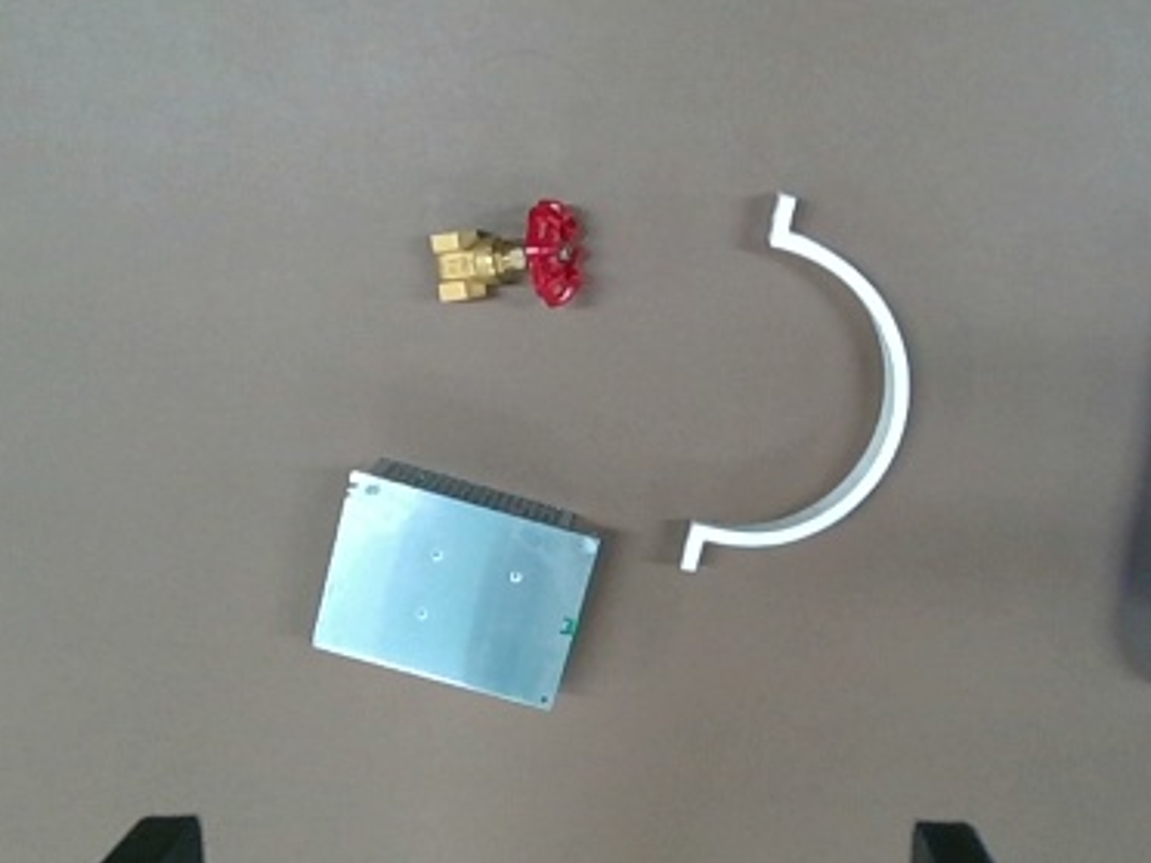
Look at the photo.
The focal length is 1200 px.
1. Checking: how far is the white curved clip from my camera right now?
Approx. 61.8 centimeters
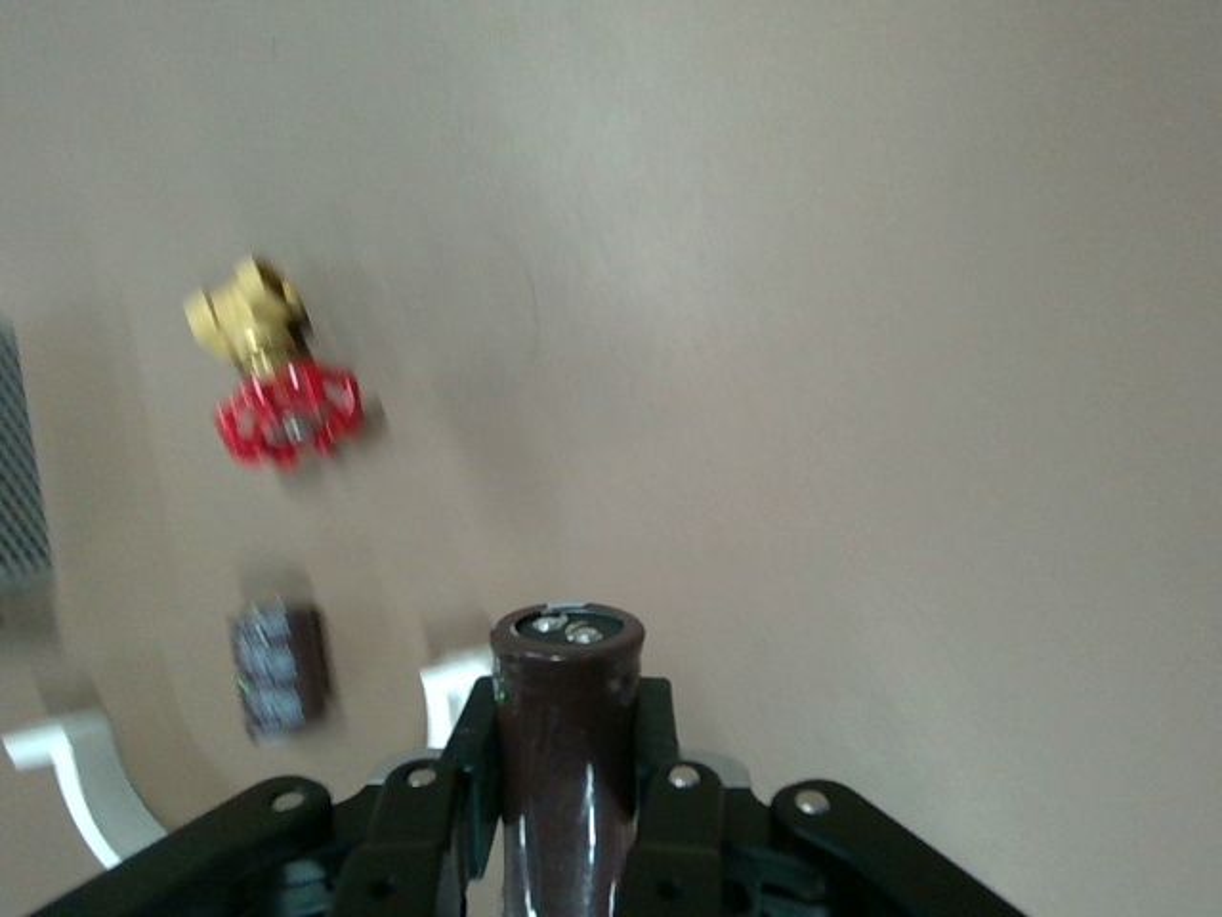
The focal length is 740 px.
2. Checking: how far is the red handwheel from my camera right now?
Approx. 25.5 centimeters
